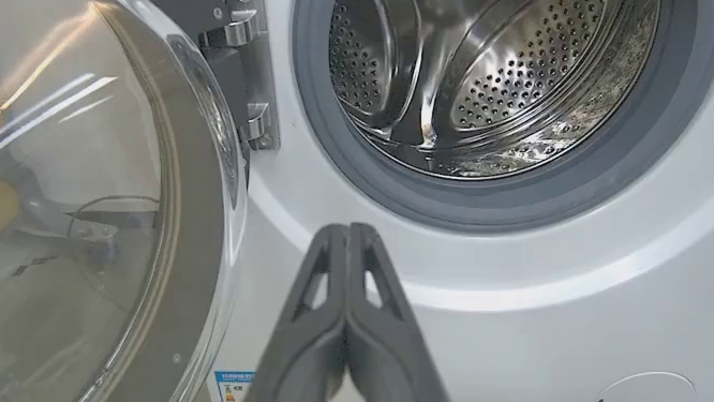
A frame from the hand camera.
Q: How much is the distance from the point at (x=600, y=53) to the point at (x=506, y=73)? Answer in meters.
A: 0.132 meters
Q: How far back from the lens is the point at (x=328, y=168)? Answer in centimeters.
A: 47.0 centimeters
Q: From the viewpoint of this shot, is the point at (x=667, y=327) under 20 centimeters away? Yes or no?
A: no
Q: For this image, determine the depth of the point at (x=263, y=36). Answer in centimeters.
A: 41.2 centimeters
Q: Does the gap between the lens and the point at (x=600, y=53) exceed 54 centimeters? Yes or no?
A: yes
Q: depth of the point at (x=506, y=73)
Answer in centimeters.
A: 77.9 centimeters
